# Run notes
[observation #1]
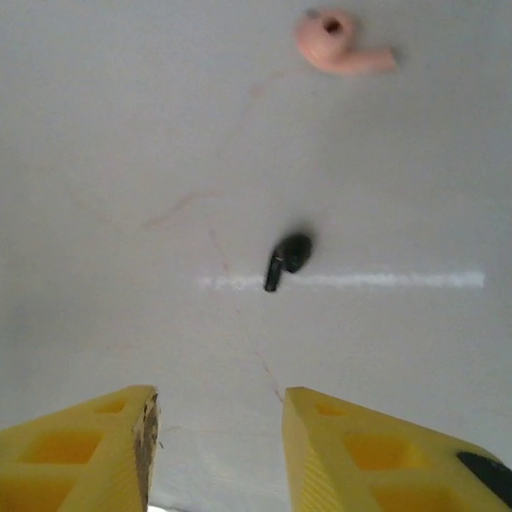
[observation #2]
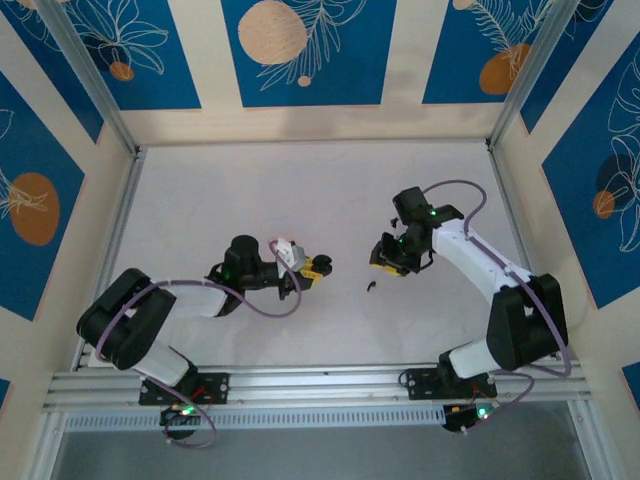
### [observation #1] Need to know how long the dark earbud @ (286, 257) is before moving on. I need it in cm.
3 cm.

